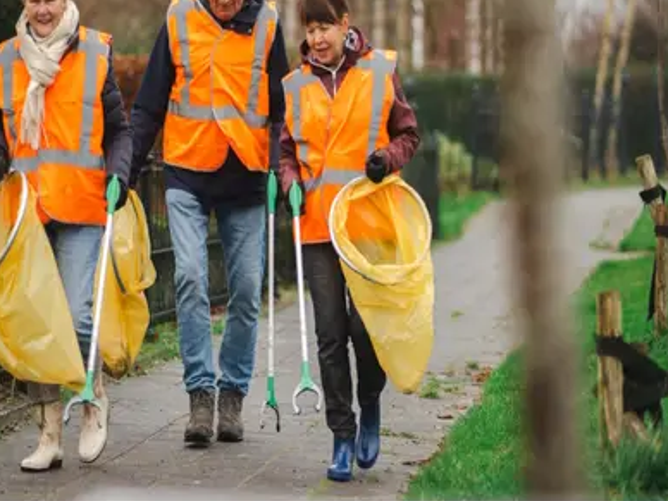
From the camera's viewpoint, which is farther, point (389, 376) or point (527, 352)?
point (389, 376)

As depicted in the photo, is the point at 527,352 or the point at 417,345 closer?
the point at 527,352

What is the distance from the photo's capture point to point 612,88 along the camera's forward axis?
37466mm

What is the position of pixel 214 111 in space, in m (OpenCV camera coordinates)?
(-0.51, -0.60, 7.84)

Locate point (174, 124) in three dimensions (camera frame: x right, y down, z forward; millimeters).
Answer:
(-689, -543, 7905)

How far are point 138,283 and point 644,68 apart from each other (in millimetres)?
31913

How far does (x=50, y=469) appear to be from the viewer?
24.8ft

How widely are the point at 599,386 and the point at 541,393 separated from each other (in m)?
2.67

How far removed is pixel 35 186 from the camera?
753 cm

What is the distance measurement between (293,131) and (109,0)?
25144mm

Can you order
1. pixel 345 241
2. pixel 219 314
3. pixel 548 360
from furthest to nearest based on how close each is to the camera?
pixel 219 314 > pixel 345 241 > pixel 548 360

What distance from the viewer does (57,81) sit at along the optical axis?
752 cm

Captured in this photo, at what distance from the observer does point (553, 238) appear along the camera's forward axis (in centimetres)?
361

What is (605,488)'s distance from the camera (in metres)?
6.28

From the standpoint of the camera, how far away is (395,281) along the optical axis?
7.13 metres

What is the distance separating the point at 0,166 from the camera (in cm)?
753

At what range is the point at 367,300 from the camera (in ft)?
23.6

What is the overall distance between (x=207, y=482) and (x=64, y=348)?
0.78m

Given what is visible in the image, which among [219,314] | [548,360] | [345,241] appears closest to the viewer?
[548,360]

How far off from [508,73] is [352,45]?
12.8 feet

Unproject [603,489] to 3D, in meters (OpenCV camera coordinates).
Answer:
(0.91, 0.81, 6.26)

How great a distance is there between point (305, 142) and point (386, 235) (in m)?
0.50

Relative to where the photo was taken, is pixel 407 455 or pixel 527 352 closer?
pixel 527 352
